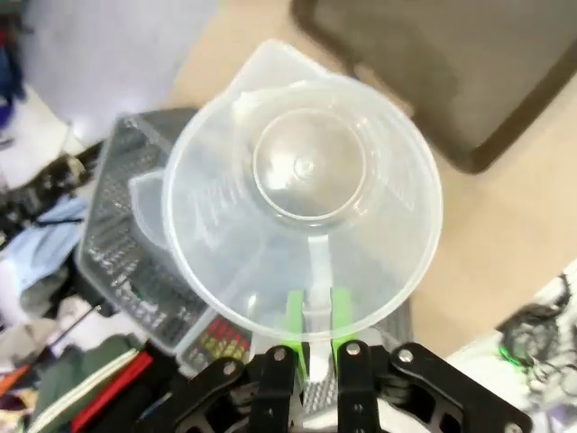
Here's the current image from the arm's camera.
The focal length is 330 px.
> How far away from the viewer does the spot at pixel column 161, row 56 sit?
136.1 centimetres
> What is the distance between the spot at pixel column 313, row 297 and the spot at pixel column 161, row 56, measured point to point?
160.8 centimetres
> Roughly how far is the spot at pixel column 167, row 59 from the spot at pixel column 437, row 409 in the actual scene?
165.4 centimetres
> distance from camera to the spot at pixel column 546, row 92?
26.1 centimetres
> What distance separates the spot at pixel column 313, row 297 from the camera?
14.0 centimetres
